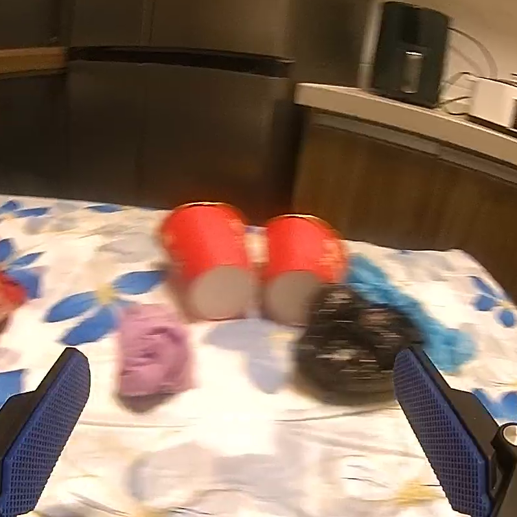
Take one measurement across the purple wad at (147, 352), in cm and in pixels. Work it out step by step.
True span ≈ 4.4 cm
Opposite edges: (115, 353), (192, 351)
Apparent span = √((192 − 115)² + (353 − 351)²) = 77 px
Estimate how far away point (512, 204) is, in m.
0.717
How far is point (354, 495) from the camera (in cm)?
17.4
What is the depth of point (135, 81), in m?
0.941
